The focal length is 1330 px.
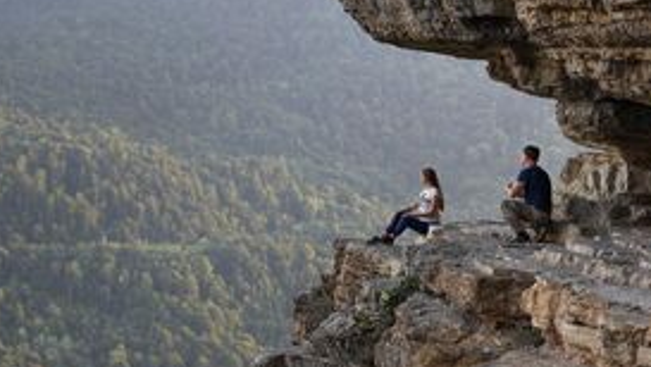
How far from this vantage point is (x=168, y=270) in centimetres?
8003

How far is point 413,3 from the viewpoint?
614 inches

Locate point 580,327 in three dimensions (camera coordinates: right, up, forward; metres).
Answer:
(2.25, -1.27, 11.64)

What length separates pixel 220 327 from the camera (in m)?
74.5

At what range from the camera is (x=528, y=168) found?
53.8 feet

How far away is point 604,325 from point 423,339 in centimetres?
292

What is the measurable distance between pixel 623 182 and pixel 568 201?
2.65 ft

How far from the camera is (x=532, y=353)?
12683mm

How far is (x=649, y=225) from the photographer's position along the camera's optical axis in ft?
55.0

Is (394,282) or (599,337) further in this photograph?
(394,282)

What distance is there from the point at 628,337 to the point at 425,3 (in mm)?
5796

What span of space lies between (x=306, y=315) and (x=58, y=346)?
5233 centimetres

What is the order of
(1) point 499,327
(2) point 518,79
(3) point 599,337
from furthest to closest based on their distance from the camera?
1. (2) point 518,79
2. (1) point 499,327
3. (3) point 599,337

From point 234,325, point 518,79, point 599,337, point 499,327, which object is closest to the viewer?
point 599,337

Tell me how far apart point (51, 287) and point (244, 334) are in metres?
13.0

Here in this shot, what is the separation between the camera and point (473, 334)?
13522mm

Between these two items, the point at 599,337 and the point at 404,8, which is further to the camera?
the point at 404,8

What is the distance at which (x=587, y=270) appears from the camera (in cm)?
1327

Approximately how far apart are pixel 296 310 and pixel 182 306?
184 ft

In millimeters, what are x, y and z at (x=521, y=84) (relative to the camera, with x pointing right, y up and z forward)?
(2412, 1220, 16243)

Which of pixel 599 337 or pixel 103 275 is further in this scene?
pixel 103 275

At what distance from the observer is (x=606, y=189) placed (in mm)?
18050

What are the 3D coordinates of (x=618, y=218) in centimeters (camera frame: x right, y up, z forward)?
(379, -45, 1702)
